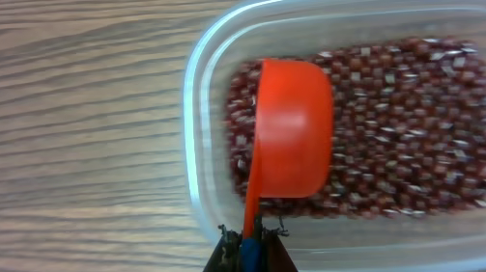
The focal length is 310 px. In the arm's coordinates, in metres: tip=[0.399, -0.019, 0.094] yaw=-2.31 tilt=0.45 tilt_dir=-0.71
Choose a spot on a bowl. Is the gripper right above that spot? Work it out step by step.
Bowl: at (484, 10)
Where the gripper would land: (261, 201)
Offset right in the image ≈ 0.093 m
Offset up in the image ≈ 0.089 m
Image right, in the arm's axes = (cos(yaw), sin(yaw)) = (cos(-2.31), sin(-2.31)) = (-0.674, -0.739)
Image up, in the arm's axes = (-sin(yaw), cos(yaw)) = (0.739, -0.674)
Move = offset right × image right + offset up × image up = 0.093 × (-0.674, -0.739) + 0.089 × (0.739, -0.674) = (0.003, -0.129) m
Target = tip + move = (0.399, -0.019) + (0.003, -0.129) = (0.402, -0.148) m
Length of the move = √(0.003² + (-0.129)²) = 0.129 m
Lined up (within 0.02 m)? 0.129 ≥ 0.02, so no
